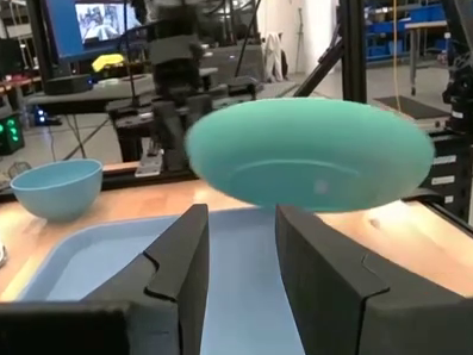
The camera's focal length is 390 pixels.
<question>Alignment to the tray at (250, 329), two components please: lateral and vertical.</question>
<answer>Right 3.4 centimeters, then down 22.2 centimeters.</answer>
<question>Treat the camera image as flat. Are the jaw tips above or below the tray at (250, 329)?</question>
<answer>Above.</answer>
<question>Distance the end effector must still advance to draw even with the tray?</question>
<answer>17.9 centimeters.</answer>
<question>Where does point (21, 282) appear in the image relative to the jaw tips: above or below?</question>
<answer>Below.</answer>
